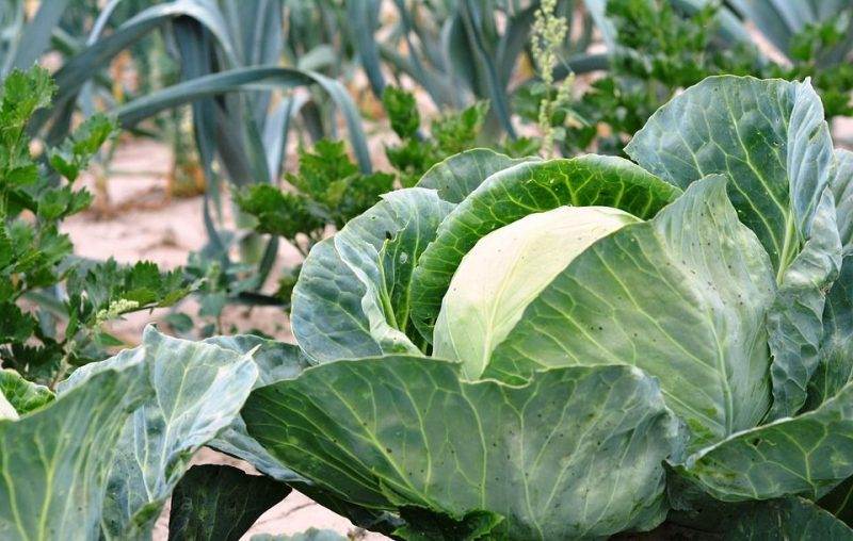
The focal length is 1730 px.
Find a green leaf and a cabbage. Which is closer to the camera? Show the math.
Green leaf: pixel (762, 197), depth ≈ 116.9 cm
Cabbage: pixel (512, 277), depth ≈ 105.0 cm
Compare the depths: 105.0 < 116.9
Closer: cabbage
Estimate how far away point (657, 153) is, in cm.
119.5
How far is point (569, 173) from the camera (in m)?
1.114
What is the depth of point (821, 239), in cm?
105.8
